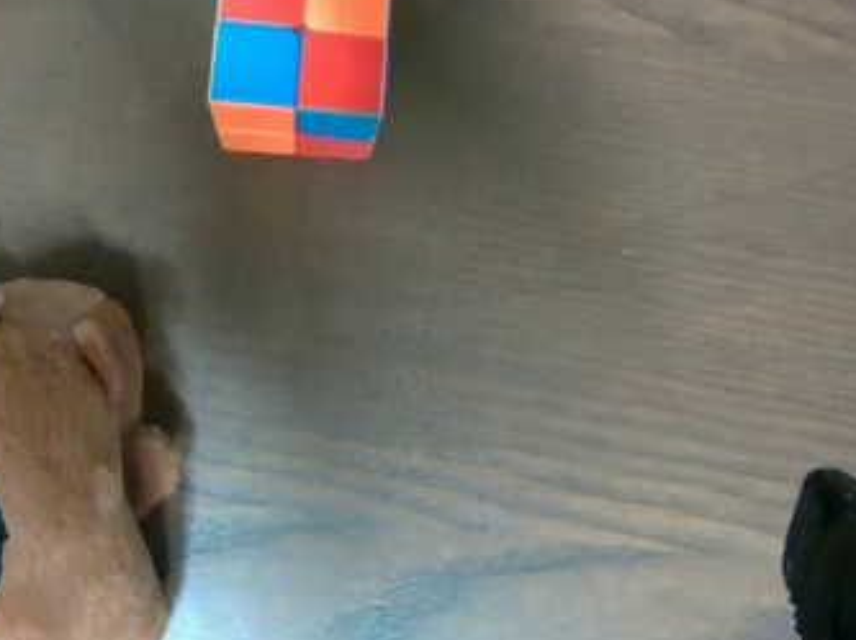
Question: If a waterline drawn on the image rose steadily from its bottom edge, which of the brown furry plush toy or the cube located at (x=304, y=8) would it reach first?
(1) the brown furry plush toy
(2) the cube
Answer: 1

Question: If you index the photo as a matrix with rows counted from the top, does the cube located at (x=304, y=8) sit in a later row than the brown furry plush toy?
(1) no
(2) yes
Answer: 1

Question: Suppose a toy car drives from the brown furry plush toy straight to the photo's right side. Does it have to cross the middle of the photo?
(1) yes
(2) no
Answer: 1

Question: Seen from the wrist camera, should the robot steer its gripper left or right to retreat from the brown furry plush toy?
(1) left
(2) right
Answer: 2

